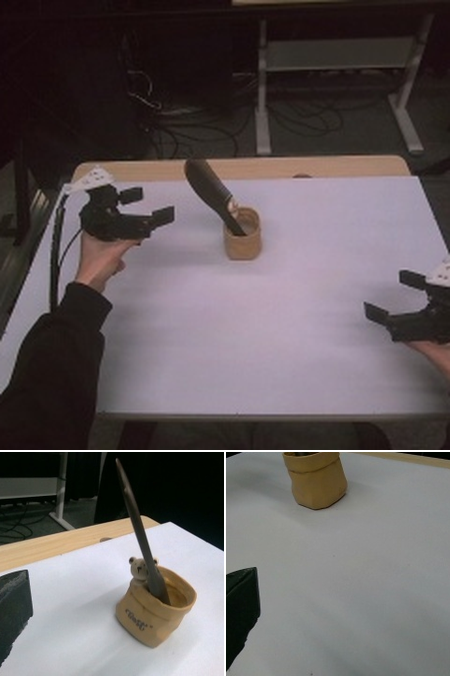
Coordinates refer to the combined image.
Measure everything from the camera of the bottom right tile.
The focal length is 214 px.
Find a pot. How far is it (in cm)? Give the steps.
Position in the image: (315, 475)
Endpoints: (292, 482), (342, 469)
Size in pixels = √((342 − 292)² + (482 − 469)²) = 52 px
Real size ≈ 7.4 cm
Depth = focal length × real size ÷ size in pixels = 214 × 7.4 ÷ 52 = 30.5 cm
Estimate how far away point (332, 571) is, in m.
0.222
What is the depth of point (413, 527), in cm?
25.6
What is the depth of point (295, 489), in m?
0.312
